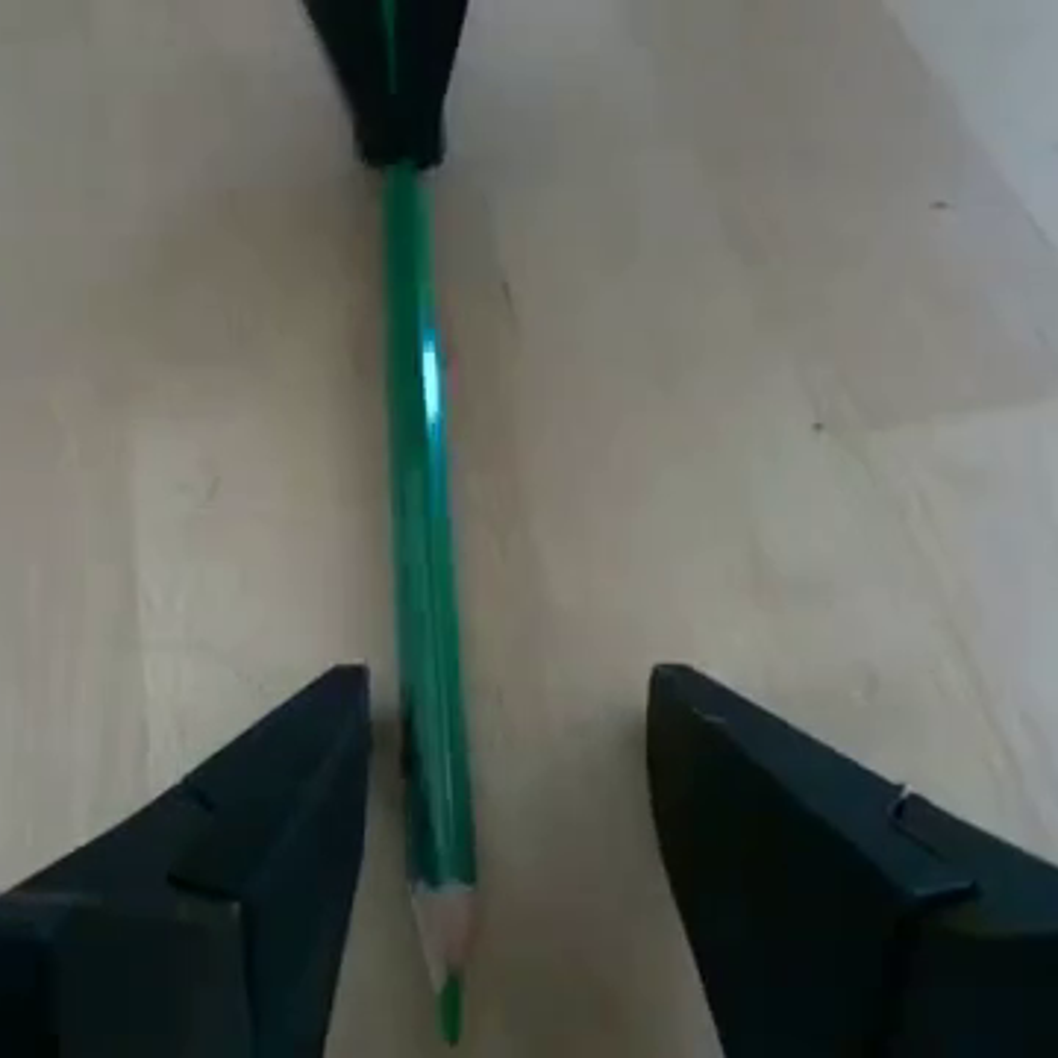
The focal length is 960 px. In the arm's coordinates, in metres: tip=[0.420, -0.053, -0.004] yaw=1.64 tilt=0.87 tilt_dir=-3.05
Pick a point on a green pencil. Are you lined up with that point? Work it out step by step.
Green pencil: at (418, 530)
Going straight down, the gripper lands at: (507, 709)
Offset right in the image ≈ -0.011 m
Offset up in the image ≈ 0.022 m
Image right, in the arm's axes = (cos(yaw), sin(yaw)) = (cos(1.64), sin(1.64)) = (-0.069, 0.998)
Image up, in the arm's axes = (-sin(yaw), cos(yaw)) = (-0.998, -0.069)
Move = offset right × image right + offset up × image up = -0.011 × (-0.069, 0.998) + 0.022 × (-0.998, -0.069) = (-0.021, -0.012) m
New position = tip + move = (0.420, -0.053) + (-0.021, -0.012) = (0.399, -0.065) m
Distance to move = √((-0.021)² + (-0.012)²) = 0.024 m
Lined up (within 0.02 m)? 0.024 ≥ 0.02, so no
